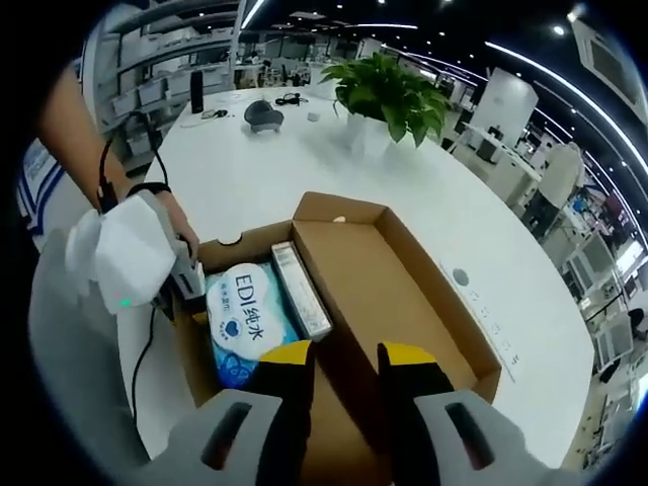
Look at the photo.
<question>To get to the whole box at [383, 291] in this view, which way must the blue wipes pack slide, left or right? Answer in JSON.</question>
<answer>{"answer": "right"}</answer>
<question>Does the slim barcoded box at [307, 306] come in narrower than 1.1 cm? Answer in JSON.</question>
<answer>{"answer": false}</answer>
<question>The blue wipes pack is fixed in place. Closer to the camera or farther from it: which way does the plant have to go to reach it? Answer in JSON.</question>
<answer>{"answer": "closer"}</answer>
